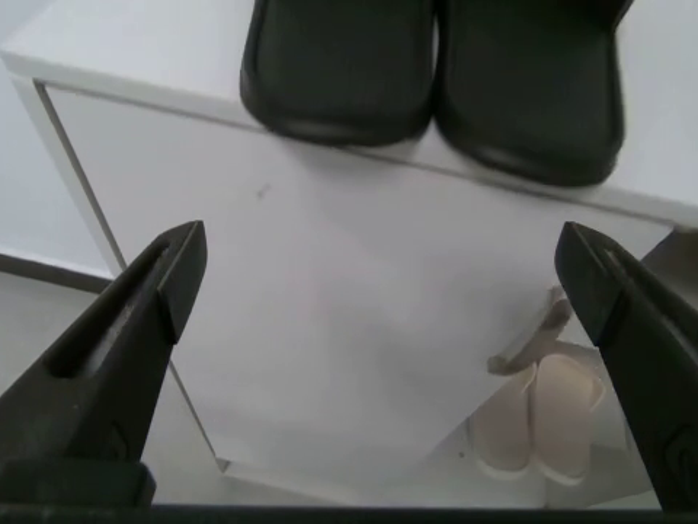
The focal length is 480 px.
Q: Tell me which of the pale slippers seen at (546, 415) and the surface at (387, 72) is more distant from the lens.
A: the pale slippers seen at (546, 415)
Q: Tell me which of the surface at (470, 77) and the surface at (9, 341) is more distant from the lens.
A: the surface at (9, 341)
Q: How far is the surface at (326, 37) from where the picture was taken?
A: 0.222 metres
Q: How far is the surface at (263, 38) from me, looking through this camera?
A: 0.220 metres
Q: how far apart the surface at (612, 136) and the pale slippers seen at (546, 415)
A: 0.473 metres
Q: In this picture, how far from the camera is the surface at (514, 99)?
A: 0.212 metres
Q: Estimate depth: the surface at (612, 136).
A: 0.206 metres
